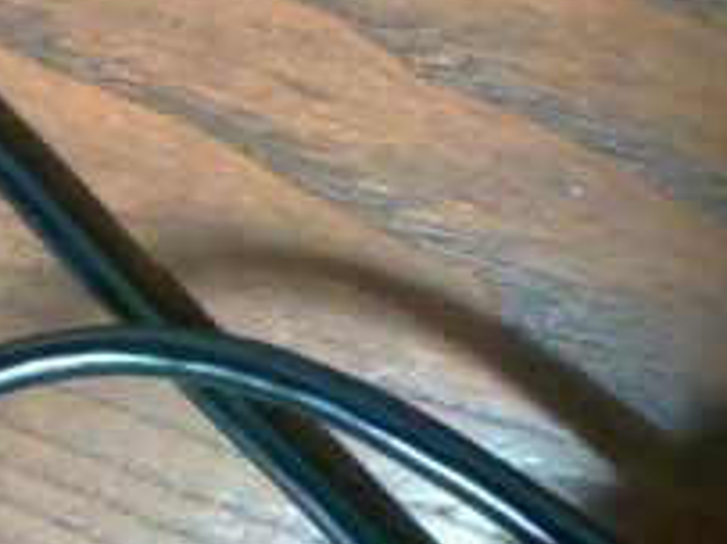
**Question:** I'd like the distance from the camera to the point at [191, 374]. Give it in centimeters.
**Answer:** approx. 11.2 cm

**Question:** What is the distance between the camera and the point at [660, 424] (centimeters)?
**Answer:** approx. 9.9 cm

**Question:** What's the length of the vector from the point at [159, 438] to the point at [352, 456] (centimeters)?
**Answer:** approx. 2.1 cm

**Question:** Straight-line distance, the point at [84, 481] to the point at [660, 424] (centimeters)?
**Answer:** approx. 6.0 cm

